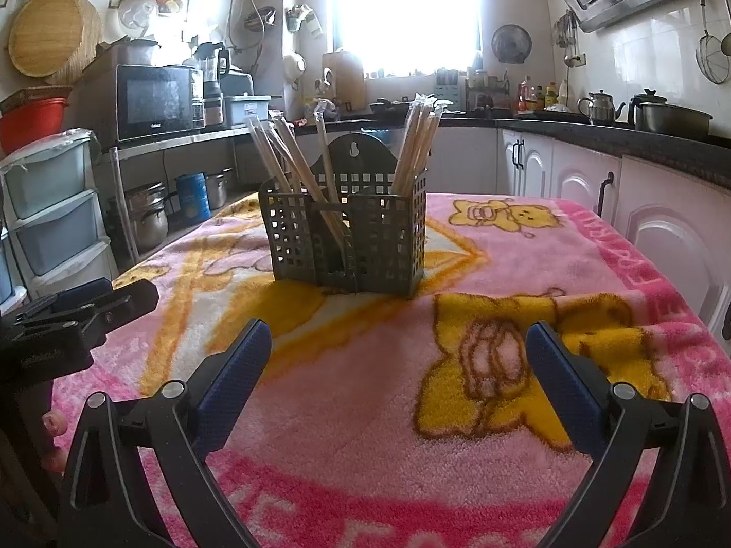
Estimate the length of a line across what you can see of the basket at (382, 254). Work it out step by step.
Physical size ~ 17.7 cm
Edge pixels: (338, 288), (346, 135)
Size in pixels = sqrt((346 - 338)**2 + (288 - 135)**2) = 153 px
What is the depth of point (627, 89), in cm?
103.9
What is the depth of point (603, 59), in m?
1.204
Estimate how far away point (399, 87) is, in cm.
211.0
